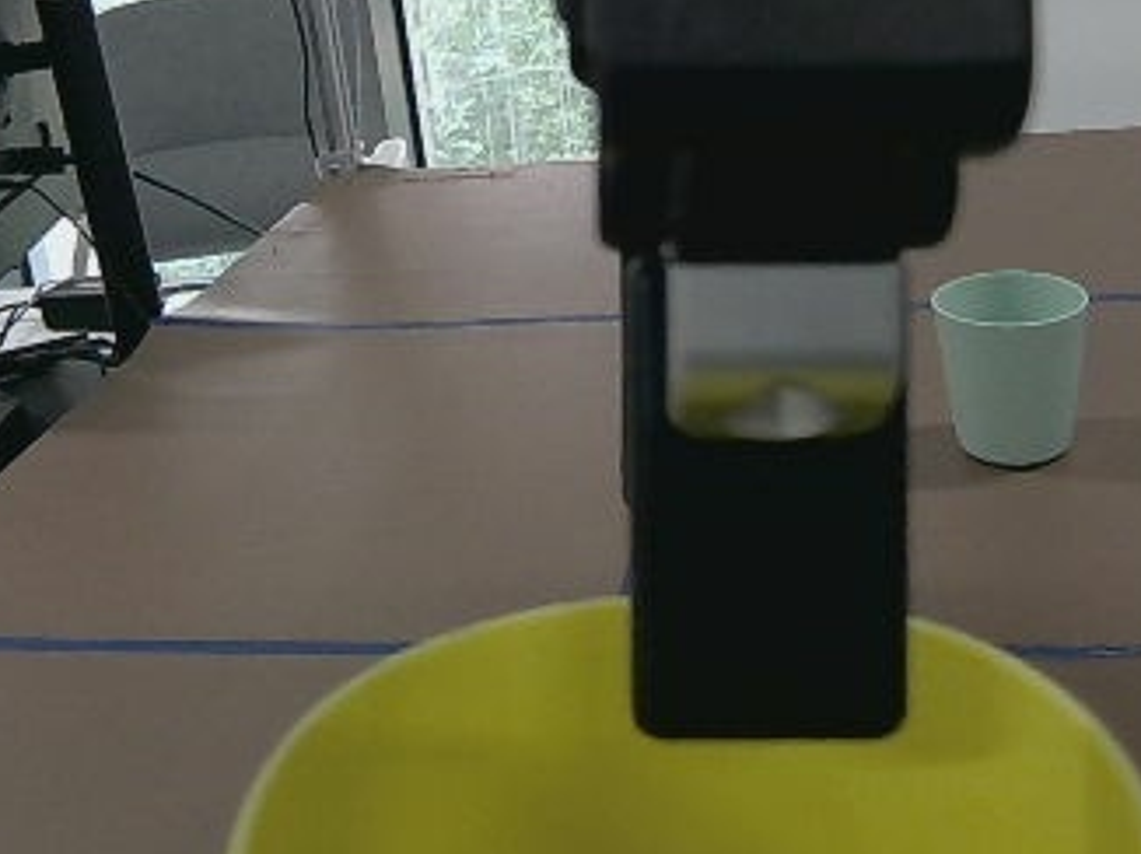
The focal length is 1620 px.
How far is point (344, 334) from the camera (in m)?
1.119
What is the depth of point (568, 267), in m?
1.205
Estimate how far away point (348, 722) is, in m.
0.227
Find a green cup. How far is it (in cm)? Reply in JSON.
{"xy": [1013, 327], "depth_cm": 80.9}
